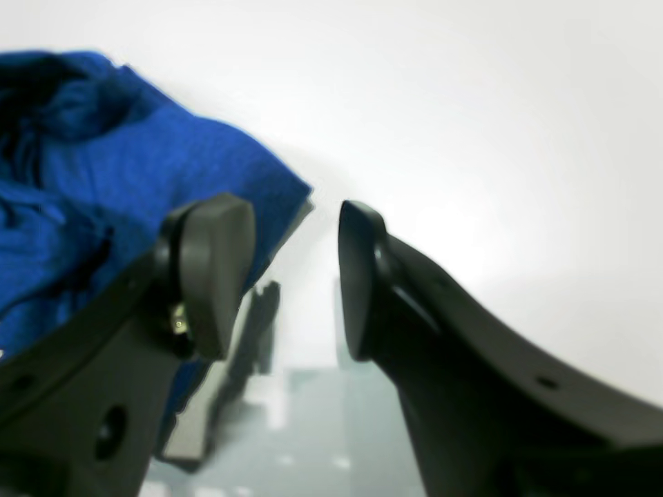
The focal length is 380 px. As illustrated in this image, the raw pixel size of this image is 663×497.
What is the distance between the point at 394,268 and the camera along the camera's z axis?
0.08m

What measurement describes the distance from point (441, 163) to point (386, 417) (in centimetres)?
11.5

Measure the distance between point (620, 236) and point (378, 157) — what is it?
0.346 feet

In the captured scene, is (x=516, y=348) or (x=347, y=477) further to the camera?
(x=347, y=477)

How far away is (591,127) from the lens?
17.1cm

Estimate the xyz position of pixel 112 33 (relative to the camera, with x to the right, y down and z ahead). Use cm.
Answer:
(-13.5, -13.2, 22.3)

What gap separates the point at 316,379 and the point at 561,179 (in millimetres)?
137

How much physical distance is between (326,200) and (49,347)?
13.8 centimetres

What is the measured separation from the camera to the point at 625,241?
0.16 m

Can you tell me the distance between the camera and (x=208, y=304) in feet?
0.27

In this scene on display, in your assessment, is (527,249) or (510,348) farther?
(527,249)

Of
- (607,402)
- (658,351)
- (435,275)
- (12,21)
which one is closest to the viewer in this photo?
(607,402)

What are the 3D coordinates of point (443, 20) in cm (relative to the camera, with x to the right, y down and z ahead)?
(5.5, -11.3, 19.1)

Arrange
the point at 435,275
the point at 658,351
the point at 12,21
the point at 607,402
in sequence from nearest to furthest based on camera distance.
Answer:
1. the point at 607,402
2. the point at 435,275
3. the point at 658,351
4. the point at 12,21

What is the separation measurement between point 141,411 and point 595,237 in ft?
0.58

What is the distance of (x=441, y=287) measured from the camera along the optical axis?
0.260 ft

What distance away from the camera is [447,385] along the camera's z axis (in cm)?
6.7

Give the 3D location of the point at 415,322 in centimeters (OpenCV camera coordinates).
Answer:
(1.6, 1.5, 7.6)

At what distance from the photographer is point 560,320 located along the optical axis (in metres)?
0.16

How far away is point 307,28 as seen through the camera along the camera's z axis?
20.3 centimetres

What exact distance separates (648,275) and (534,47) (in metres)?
0.11

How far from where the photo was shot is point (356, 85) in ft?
0.63

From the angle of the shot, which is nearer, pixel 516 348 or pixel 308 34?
pixel 516 348
